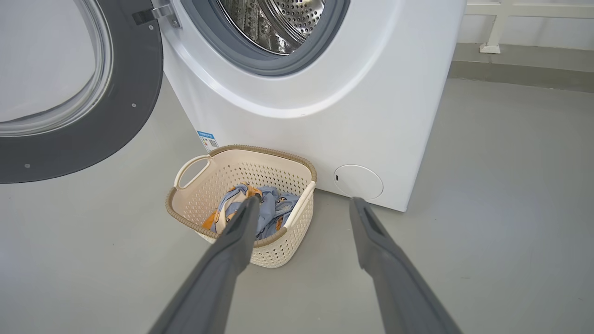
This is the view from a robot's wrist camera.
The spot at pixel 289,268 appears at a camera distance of 17.4 in.
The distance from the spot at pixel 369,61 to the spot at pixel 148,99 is 16.0 in.
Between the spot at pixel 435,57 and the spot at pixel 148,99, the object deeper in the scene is the spot at pixel 148,99.
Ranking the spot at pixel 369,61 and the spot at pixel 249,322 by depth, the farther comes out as the spot at pixel 249,322.
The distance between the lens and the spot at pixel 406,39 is 10.4 in.
